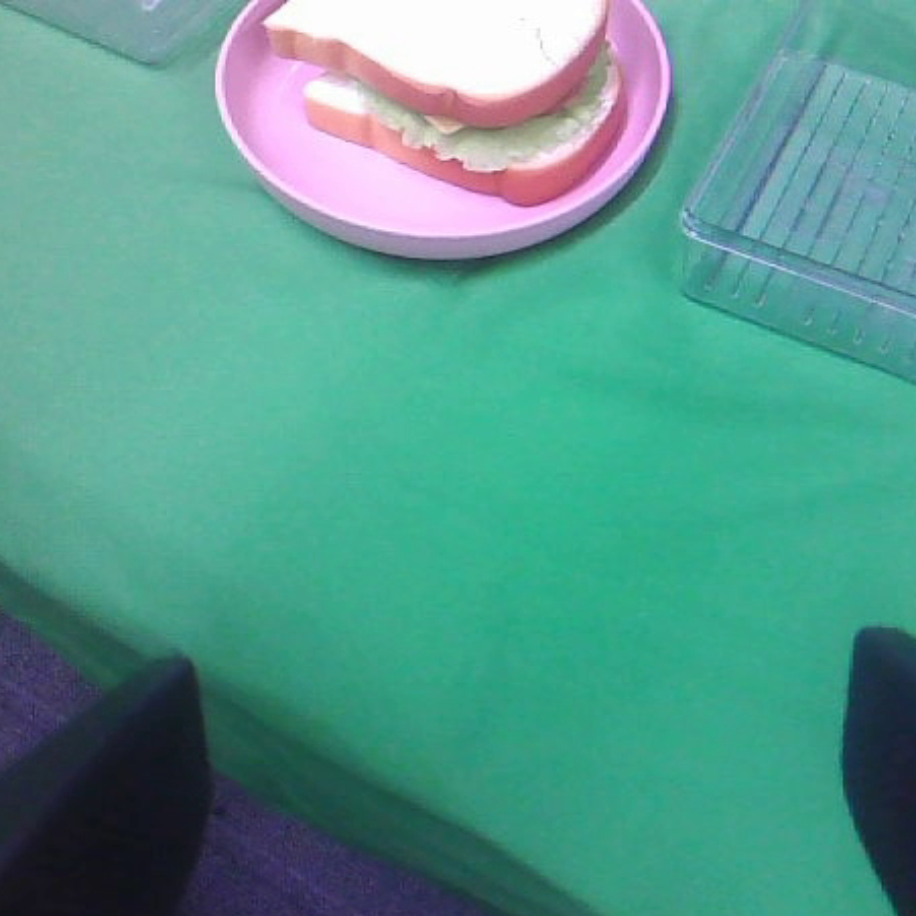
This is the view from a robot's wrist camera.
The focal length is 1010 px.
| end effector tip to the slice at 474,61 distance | 38.6 centimetres |
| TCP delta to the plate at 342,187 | Left: 6.7 centimetres / up: 1.9 centimetres / forward: 37.6 centimetres |
